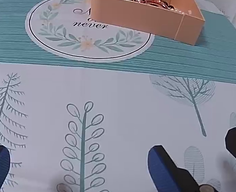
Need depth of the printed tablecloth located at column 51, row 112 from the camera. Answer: 197 mm
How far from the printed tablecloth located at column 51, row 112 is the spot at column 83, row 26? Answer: 156 mm
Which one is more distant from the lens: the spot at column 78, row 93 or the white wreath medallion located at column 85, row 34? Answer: The white wreath medallion located at column 85, row 34
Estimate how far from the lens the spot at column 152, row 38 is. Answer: 310 mm
